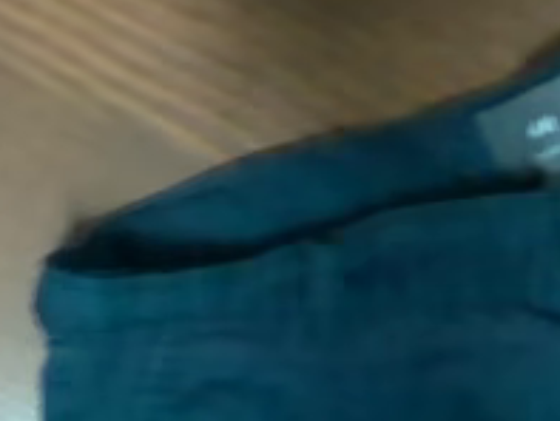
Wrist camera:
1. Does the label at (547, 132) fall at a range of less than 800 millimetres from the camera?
yes
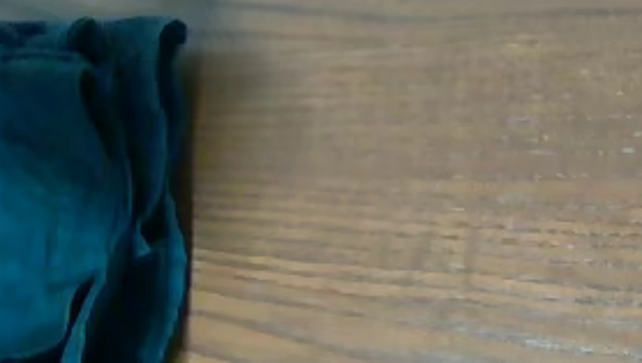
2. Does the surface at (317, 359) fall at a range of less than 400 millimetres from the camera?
yes
